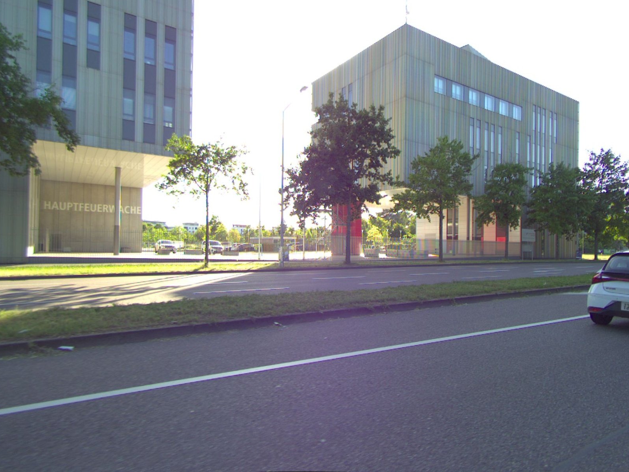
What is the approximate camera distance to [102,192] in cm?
4061

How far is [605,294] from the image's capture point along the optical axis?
6296 millimetres

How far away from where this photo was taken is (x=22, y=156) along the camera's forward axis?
59.0 feet

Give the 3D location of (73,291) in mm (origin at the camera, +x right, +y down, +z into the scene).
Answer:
(-6441, 1423, 10155)

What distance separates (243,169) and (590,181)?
48490 millimetres

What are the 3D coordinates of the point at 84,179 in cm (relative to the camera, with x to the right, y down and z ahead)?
(-2385, -561, 3953)

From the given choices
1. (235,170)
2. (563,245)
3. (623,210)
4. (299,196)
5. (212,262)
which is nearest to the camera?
(235,170)

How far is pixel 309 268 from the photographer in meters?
21.8

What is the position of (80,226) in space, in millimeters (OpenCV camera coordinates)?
(-24259, -949, 39433)

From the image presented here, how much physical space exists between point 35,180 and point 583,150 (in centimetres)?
6031

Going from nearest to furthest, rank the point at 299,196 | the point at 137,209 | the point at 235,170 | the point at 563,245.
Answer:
the point at 235,170 < the point at 299,196 < the point at 137,209 < the point at 563,245

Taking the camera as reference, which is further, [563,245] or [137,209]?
[563,245]

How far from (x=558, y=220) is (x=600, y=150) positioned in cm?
1215

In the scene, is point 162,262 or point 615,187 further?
point 615,187

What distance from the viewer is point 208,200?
21.7 metres

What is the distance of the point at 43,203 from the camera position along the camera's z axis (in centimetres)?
3771

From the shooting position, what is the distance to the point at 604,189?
47061 mm

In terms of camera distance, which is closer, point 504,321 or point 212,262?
point 504,321

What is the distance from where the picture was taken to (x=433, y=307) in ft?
27.2

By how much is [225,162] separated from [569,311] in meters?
19.4

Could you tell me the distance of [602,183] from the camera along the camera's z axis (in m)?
47.3

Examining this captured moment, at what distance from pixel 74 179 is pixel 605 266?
146 feet

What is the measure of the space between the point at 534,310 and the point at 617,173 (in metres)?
52.8
